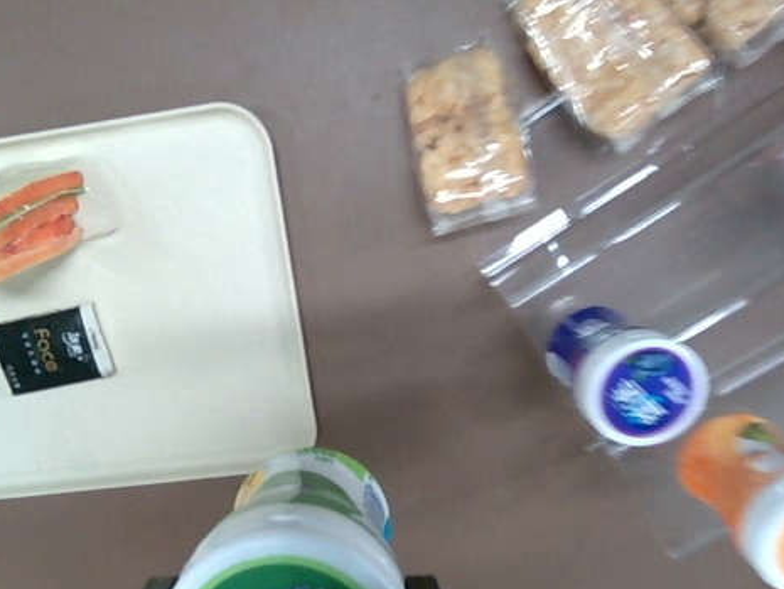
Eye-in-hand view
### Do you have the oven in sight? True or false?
False.

### Give the pixel coordinates of the small black packet.
<53, 350>

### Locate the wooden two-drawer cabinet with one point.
I can't tell, because I don't see any wooden two-drawer cabinet.

### At which pixel can you see the blue-lidded bottle, and how far away, in inches?
<638, 385>, 11.9 inches

### At which pixel can you see the cream-beige tray, and how far away, in inches?
<179, 309>, 18.9 inches

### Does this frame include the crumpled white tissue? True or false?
False.

